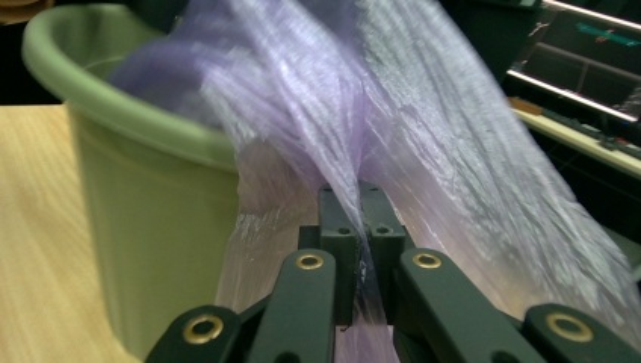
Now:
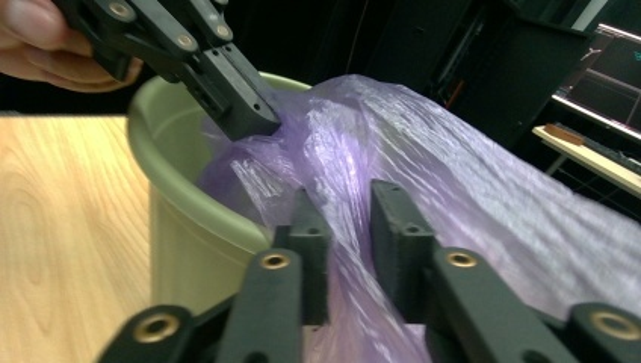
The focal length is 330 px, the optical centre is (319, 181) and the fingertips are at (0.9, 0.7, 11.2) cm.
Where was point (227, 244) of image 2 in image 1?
[159, 153]
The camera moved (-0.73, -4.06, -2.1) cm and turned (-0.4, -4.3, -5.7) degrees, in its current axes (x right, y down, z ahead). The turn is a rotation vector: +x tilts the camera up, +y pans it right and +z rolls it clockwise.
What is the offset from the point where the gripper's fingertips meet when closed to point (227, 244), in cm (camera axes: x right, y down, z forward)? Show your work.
Match in image 1: (159, 153)
Lens distortion: small
Corrected for the turn = (159, 153) rotated by (0.4, 4.3, 5.7) degrees = (192, 138)
Disparity in y = 138 − 244 = -106 px
Pixels from centre = 138 − 181 = -43 px
Depth = (focal length × move down − pixels from centre × move ahead) / disparity = (330 × (-4.06) − (-43) × (-2.1)) / (-106) = (-1339.8 − 90.3) / (-106) = -1430.1 / (-106) = 13.5 cm
Right of the camera = (x − centre x) × depth / focal length = (227 − 319) × 13.5 / 330 = -3.8 cm
Down from the camera = (y − centre y) × depth / focal length = (244 − 181) × 13.5 / 330 = 2.6 cm
From the fingertips = (right, down, depth) − fingertips = (-3.8, 2.6, 13.5) − (0.9, 0.7, 11.2) = (-4.7, 1.9, 2.3) cm
Is that point where the fingertips would close? no
